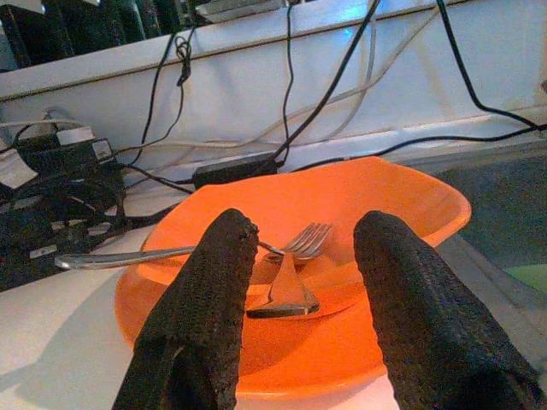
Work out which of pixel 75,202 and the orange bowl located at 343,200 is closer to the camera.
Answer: the orange bowl located at 343,200
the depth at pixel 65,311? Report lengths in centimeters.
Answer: 27.6 centimeters
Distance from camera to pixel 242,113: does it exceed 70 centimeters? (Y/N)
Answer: N
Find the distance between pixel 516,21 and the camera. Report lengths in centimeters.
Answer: 46.0 centimeters
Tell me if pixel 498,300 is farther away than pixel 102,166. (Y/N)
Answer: N
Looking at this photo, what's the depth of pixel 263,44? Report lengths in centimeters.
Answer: 50.9 centimeters
